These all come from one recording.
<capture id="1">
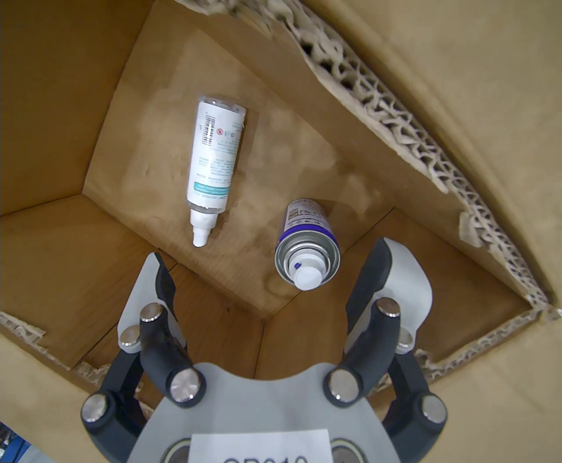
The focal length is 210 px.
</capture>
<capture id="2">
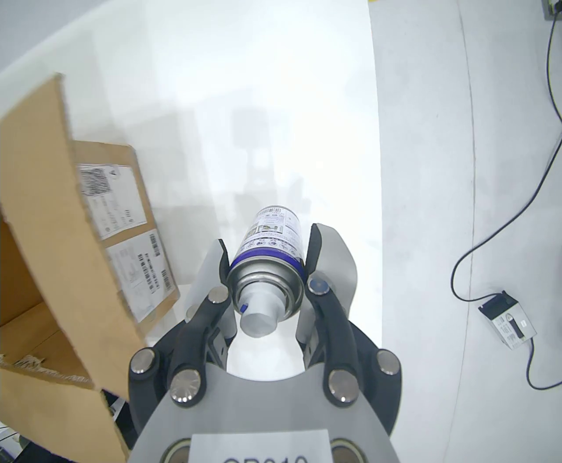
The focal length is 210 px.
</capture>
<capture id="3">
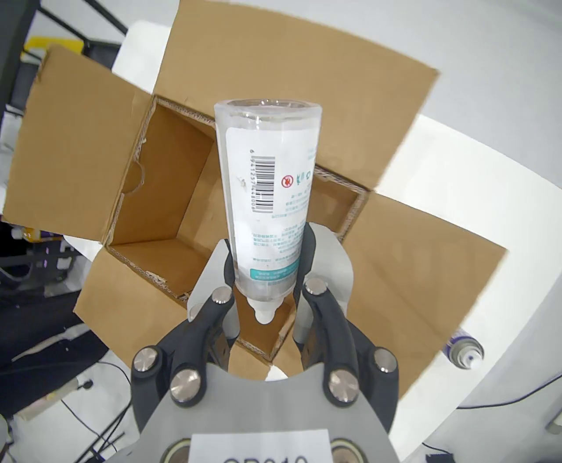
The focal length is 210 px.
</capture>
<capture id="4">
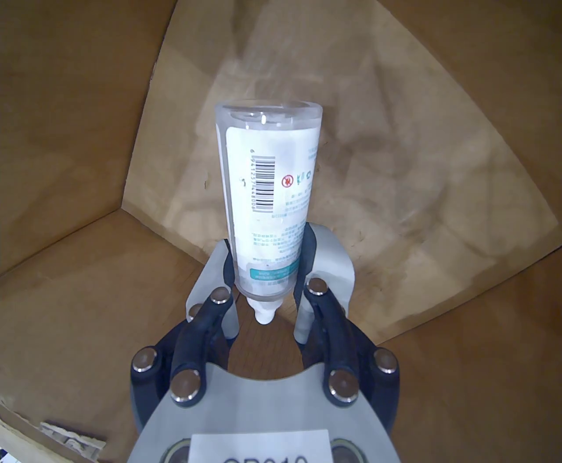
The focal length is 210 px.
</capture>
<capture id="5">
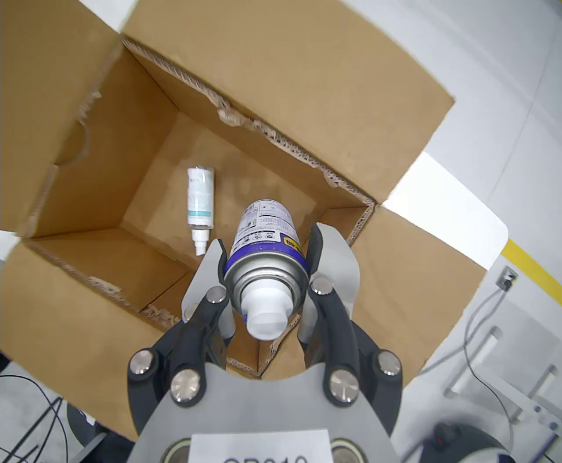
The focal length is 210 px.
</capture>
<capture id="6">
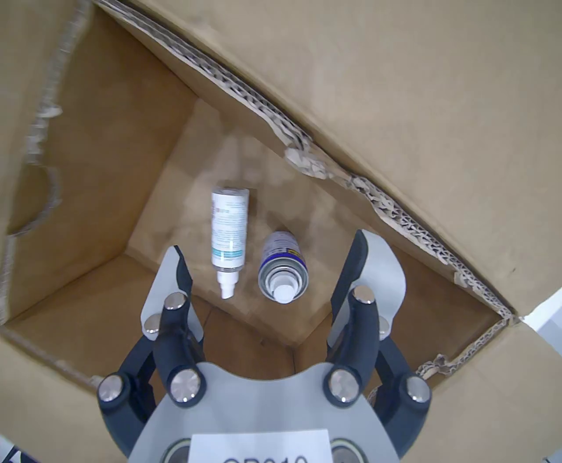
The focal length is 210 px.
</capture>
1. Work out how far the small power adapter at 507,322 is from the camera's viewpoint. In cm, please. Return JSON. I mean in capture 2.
{"answer_cm": 76.4}
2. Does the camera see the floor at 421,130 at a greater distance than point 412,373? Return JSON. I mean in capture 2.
{"answer": false}
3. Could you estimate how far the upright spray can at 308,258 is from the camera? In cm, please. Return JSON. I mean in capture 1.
{"answer_cm": 12.8}
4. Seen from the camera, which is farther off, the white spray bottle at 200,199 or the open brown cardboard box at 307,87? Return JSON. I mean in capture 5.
{"answer": "white spray bottle"}
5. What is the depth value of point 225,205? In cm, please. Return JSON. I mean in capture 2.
{"answer_cm": 28.2}
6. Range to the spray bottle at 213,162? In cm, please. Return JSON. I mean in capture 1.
{"answer_cm": 17.8}
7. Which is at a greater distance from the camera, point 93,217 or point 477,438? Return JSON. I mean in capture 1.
{"answer": "point 93,217"}
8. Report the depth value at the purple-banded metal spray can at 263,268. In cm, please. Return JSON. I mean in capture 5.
{"answer_cm": 9.5}
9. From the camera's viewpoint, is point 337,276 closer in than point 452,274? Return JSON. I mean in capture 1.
{"answer": false}
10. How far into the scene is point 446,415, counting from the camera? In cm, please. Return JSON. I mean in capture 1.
{"answer_cm": 6.1}
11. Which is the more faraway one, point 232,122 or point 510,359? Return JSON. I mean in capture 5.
{"answer": "point 510,359"}
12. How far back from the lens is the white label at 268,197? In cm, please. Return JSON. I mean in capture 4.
{"answer_cm": 7.8}
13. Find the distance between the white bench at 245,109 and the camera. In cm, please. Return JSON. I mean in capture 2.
{"answer_cm": 24.4}
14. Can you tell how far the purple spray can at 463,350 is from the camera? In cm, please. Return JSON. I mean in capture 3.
{"answer_cm": 28.4}
